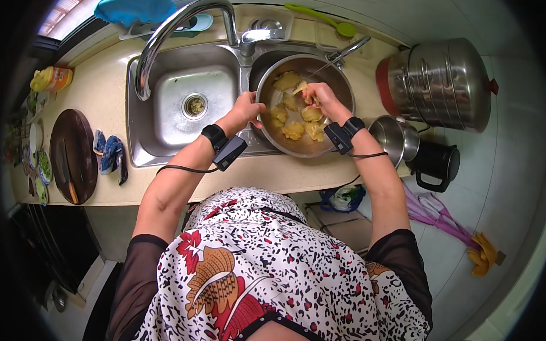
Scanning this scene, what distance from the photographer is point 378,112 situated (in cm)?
57.0

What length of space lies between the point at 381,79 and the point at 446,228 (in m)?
0.748

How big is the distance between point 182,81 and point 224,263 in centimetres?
69.2

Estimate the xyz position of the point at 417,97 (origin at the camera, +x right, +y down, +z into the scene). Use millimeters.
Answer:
(418, -215, 378)

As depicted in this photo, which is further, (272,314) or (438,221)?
(438,221)

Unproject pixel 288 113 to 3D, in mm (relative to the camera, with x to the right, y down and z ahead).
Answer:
(43, -167, 516)

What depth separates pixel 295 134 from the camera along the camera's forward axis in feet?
1.733

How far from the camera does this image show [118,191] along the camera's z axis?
1.536 feet

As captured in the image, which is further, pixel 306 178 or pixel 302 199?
pixel 302 199

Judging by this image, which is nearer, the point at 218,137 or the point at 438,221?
the point at 218,137

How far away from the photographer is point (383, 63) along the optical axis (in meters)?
0.498

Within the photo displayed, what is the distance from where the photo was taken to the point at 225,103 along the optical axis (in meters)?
0.664

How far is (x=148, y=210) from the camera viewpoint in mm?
240

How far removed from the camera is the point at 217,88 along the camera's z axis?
2.106ft

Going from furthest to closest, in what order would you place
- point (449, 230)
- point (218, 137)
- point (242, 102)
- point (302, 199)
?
1. point (302, 199)
2. point (449, 230)
3. point (242, 102)
4. point (218, 137)

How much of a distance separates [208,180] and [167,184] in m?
0.261

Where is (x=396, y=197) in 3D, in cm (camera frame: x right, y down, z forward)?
(23.9, 5.2, 29.5)

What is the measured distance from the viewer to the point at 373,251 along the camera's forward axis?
249 mm

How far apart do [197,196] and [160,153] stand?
234mm

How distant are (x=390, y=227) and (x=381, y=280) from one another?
11.1cm

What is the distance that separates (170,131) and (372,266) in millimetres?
764

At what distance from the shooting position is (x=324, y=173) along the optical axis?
59.8cm

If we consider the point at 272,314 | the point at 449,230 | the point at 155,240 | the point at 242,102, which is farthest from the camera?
the point at 449,230
